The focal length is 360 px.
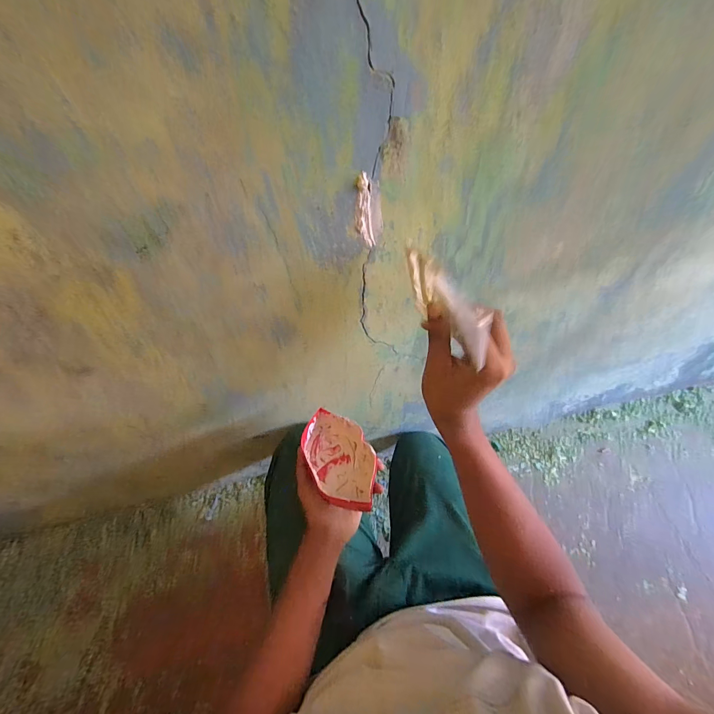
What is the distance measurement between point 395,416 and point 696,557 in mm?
759

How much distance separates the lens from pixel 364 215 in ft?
1.031

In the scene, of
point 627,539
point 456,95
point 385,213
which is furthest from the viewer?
point 627,539

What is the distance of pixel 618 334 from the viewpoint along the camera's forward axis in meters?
0.629

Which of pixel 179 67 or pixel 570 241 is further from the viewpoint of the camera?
pixel 570 241

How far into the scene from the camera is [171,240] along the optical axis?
0.290 metres

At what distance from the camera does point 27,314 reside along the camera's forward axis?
1.038ft

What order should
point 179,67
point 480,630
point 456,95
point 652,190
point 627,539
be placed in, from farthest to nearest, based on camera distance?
point 627,539
point 480,630
point 652,190
point 456,95
point 179,67

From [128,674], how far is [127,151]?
877mm

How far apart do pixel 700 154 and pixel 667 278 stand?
22.3cm

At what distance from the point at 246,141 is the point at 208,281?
0.133 metres

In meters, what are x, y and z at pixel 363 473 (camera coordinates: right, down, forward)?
(0.009, 0.162, 0.499)

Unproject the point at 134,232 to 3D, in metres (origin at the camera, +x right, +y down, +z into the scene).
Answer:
(-0.172, -0.096, 0.277)

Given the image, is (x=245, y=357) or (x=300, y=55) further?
(x=245, y=357)

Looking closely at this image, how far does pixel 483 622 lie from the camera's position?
1.520 feet

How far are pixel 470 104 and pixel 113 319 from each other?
0.357m

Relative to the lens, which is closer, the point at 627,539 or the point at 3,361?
the point at 3,361

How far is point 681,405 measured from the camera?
3.221 feet

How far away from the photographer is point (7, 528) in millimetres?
749

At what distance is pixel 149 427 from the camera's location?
1.675 ft

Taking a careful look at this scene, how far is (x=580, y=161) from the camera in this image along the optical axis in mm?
318

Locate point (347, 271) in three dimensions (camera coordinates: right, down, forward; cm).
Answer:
(-0.9, -8.7, 36.4)

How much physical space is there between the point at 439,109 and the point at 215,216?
186 millimetres
